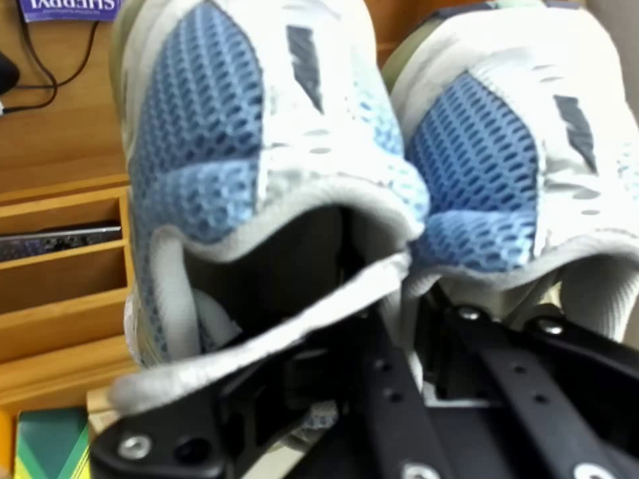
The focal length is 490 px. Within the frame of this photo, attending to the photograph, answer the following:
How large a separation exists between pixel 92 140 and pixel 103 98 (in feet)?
0.251

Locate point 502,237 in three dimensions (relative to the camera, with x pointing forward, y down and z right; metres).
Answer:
(0.110, 0.000, 0.040)

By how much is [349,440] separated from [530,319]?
6.5 cm

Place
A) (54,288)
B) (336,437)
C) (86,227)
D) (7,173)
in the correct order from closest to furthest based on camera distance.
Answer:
(336,437) < (54,288) < (86,227) < (7,173)

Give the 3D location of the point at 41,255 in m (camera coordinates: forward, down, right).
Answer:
(0.584, 0.019, -0.342)

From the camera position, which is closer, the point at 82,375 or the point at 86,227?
the point at 82,375

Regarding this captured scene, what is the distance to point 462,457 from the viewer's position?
84 millimetres

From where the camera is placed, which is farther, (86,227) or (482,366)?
(86,227)

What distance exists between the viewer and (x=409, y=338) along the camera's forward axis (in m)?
0.148

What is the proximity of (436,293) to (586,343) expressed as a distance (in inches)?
1.55

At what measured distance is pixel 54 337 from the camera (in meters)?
0.426

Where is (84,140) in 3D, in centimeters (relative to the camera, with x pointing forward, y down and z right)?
(70.9, -14.8, -34.9)

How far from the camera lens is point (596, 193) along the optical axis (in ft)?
0.372

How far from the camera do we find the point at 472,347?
0.108 m

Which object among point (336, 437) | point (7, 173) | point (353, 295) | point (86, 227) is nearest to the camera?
point (336, 437)

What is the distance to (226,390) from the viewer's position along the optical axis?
0.095m

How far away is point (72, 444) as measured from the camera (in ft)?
1.362

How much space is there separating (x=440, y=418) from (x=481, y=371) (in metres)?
0.015

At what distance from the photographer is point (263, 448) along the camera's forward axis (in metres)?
0.108

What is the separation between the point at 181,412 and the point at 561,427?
65 millimetres

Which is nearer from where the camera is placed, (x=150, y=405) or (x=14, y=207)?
(x=150, y=405)

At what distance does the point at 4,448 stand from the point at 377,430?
1.412 ft

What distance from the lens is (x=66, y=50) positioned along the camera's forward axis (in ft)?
1.989
